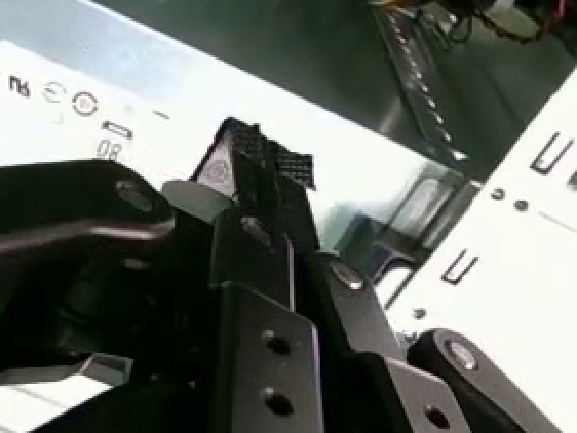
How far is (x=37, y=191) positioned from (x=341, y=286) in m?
0.048

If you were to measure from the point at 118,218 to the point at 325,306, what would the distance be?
33 millimetres

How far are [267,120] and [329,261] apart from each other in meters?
0.087

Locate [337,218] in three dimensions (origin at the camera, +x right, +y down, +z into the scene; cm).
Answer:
(1.3, 0.1, 22.6)

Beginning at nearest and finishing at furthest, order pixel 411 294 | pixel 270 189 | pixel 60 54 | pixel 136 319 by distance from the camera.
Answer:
1. pixel 136 319
2. pixel 270 189
3. pixel 60 54
4. pixel 411 294

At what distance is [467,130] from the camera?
24.9cm

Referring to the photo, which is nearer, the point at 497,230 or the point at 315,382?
the point at 315,382

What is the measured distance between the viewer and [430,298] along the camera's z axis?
0.223 meters

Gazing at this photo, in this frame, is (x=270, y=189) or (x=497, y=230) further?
(x=497, y=230)

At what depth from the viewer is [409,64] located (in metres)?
0.283

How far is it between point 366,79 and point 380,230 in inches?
2.04

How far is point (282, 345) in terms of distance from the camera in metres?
0.095

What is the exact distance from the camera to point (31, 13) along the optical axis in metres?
0.192

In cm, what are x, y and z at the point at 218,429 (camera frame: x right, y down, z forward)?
(-0.7, 2.0, 7.5)

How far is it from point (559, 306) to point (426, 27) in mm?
187

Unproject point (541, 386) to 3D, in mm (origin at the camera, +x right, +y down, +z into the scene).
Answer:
(142, 97, 476)

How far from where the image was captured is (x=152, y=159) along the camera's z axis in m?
0.214

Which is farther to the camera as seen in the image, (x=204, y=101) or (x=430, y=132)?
(x=430, y=132)

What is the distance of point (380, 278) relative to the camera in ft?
0.728

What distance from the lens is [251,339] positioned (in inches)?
3.58

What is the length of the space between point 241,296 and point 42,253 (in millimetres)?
24

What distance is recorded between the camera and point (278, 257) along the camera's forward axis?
119 mm

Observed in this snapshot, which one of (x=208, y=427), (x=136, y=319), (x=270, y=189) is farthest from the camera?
(x=270, y=189)
